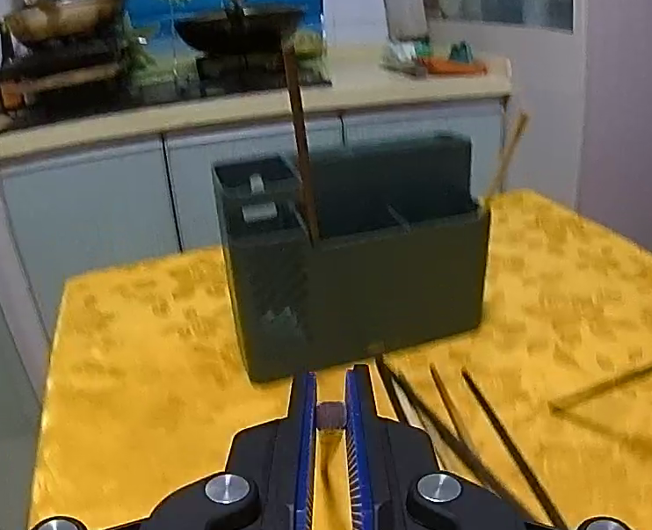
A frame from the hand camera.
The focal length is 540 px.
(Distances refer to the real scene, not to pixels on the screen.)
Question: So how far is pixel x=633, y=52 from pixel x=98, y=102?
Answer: 111.4 cm

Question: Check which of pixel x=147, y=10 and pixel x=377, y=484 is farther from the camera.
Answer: pixel x=147, y=10

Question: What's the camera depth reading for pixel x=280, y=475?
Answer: 8.0 cm

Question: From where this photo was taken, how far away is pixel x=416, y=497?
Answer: 7.3 cm

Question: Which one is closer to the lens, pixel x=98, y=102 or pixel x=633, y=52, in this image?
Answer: pixel x=633, y=52

